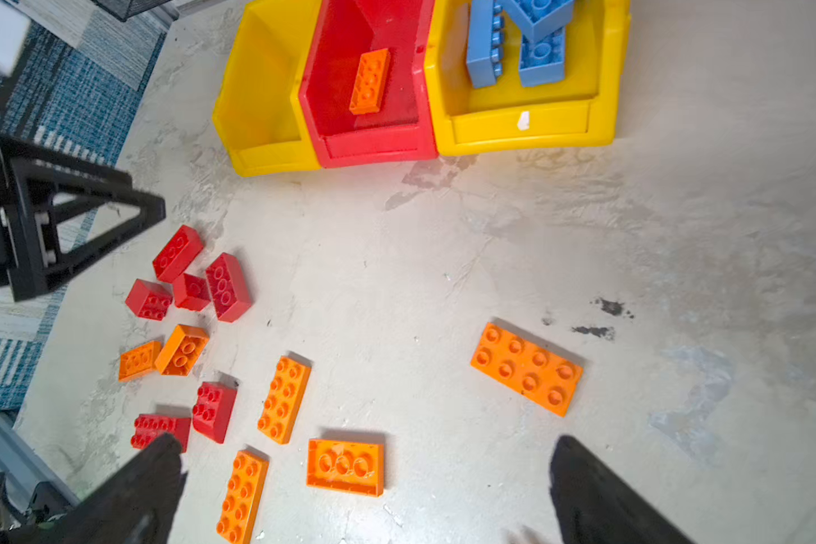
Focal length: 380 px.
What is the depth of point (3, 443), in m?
0.584
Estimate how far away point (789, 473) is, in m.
0.187
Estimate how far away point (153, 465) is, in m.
0.083
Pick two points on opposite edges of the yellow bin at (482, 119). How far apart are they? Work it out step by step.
Real span ~ 12.3 cm
Edge pixels: (430, 34), (627, 34)
Apparent span = 627 - 430 = 197 px
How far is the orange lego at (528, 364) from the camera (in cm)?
23.6
